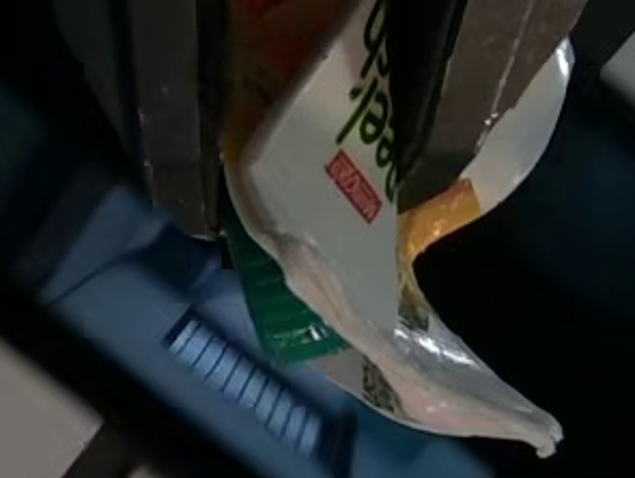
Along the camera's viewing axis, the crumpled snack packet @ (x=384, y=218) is 8.7 cm out.
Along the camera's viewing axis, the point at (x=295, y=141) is 7.8 cm out.
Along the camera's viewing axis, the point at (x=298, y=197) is 7.8 cm out.
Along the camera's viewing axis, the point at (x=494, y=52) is 7.7 cm out.
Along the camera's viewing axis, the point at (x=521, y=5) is 7.3 cm out.
